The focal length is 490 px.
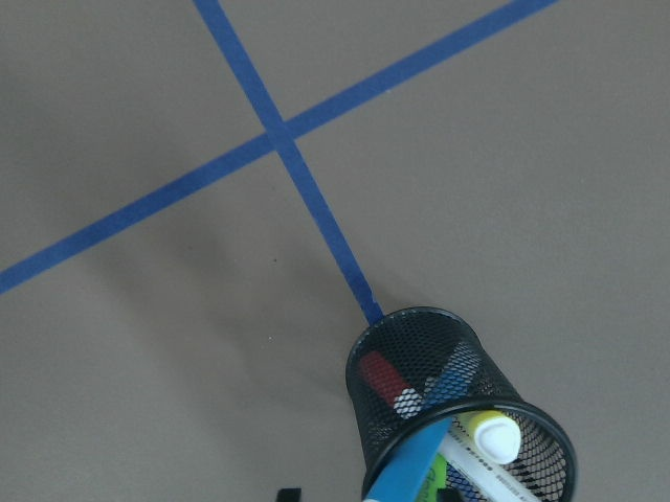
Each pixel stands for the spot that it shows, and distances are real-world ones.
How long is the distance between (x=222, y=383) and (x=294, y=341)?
49mm

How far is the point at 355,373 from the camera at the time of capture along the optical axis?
26.7cm

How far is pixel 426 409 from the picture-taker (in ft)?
0.624

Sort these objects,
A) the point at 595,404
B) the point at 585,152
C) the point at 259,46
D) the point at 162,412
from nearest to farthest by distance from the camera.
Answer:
1. the point at 259,46
2. the point at 585,152
3. the point at 162,412
4. the point at 595,404

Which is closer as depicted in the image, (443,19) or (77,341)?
(443,19)

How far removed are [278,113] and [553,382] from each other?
0.229 meters

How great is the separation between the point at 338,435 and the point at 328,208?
0.143 meters

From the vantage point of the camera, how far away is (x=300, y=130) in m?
0.243

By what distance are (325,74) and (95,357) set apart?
0.196 m

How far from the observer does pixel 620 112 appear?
25.3cm

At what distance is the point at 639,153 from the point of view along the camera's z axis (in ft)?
0.855

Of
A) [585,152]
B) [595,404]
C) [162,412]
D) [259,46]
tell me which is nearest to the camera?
[259,46]

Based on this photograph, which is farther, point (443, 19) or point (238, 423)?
point (238, 423)

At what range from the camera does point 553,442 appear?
8.07 inches

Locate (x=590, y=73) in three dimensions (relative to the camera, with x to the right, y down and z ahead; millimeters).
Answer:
(130, -91, 246)

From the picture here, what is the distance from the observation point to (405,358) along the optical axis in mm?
233

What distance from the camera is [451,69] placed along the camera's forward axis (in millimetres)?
240

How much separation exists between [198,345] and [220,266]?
49 millimetres

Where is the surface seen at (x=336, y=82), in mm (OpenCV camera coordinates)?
(1, -84, 237)

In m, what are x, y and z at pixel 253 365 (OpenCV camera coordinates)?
(-0.047, 0.065, 0.280)

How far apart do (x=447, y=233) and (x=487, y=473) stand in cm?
12.0

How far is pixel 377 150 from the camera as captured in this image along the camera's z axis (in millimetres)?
249

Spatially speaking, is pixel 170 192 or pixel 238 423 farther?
pixel 238 423
